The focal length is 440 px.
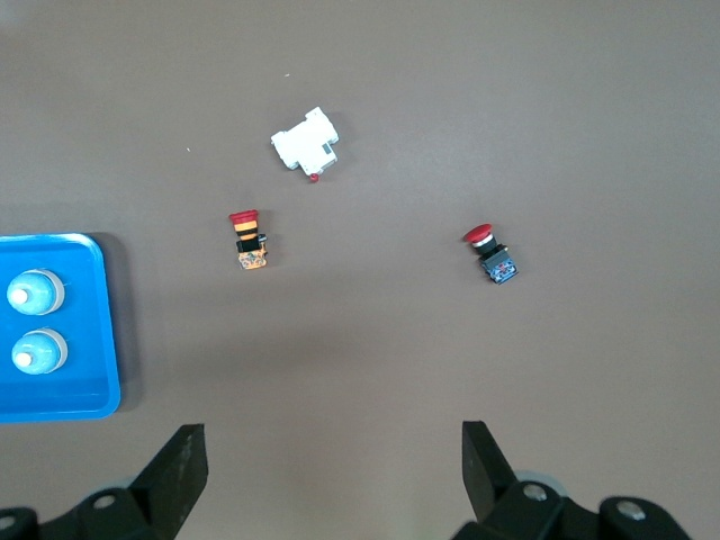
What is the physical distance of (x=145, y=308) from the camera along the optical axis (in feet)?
2.041

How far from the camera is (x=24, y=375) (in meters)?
0.637

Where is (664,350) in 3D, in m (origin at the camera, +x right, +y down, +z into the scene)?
(0.435, 0.113, 0.621)

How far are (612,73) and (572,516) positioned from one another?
2.082 ft

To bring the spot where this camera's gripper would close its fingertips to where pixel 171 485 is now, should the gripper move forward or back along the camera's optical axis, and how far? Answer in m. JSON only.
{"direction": "back", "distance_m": 0.042}

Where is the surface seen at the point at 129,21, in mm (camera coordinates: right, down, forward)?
(-308, -331, 571)

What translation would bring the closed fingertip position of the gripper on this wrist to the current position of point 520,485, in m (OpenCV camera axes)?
(0.051, -0.006, -0.055)

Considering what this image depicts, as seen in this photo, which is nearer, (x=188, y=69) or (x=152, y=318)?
(x=188, y=69)

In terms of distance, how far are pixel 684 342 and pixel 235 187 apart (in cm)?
67.4

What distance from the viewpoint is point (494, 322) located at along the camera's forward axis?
2.031 ft

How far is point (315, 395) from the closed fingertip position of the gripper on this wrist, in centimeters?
49.1

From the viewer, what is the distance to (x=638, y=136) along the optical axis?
0.582 metres

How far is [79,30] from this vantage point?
0.574 m

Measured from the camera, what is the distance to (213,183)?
1.962ft

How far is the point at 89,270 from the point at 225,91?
1.039 ft

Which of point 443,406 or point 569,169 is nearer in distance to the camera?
point 569,169

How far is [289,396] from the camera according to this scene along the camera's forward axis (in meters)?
0.637

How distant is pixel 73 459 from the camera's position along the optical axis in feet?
2.148

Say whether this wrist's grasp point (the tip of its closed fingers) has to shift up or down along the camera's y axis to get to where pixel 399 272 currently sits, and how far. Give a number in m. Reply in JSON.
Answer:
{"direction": "up", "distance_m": 0.058}

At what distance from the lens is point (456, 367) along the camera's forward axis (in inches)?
24.75

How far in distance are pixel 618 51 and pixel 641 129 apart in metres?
0.108

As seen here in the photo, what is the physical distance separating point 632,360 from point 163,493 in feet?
2.223

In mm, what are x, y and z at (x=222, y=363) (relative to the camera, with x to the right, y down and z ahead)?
(-204, 134, 632)

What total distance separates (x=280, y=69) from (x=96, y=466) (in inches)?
25.35

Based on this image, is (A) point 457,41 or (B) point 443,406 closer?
(A) point 457,41
